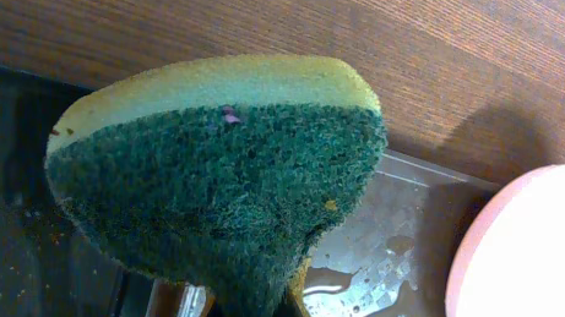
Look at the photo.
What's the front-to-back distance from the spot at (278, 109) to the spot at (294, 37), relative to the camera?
~17 centimetres.

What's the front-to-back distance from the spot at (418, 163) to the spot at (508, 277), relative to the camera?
~7 centimetres.

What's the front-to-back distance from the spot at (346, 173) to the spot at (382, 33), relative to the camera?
~20 centimetres.

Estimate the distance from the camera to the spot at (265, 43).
~23 centimetres.

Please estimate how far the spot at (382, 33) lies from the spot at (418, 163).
~9 centimetres.

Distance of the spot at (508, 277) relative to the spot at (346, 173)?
~36 centimetres.

